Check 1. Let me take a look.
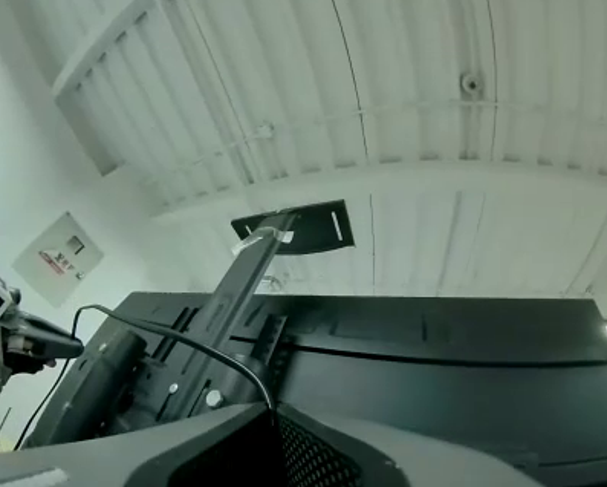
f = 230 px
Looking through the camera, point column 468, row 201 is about 1.364 metres away.
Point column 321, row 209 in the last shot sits 0.428 metres from the camera.
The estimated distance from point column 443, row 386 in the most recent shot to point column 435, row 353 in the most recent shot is 0.044 metres.
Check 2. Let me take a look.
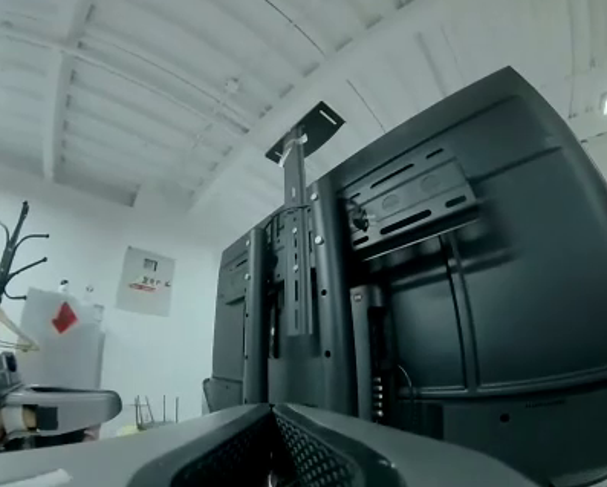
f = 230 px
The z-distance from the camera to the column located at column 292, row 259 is 0.491 metres.
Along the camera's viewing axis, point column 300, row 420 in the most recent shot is 0.078 metres out.
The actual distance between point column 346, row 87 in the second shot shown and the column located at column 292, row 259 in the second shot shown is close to 1.627 metres.
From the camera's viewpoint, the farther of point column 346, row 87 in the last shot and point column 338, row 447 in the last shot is point column 346, row 87 in the last shot.
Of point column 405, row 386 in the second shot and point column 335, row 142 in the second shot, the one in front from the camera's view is point column 405, row 386 in the second shot.
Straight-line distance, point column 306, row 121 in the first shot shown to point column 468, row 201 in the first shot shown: 1.104 metres.
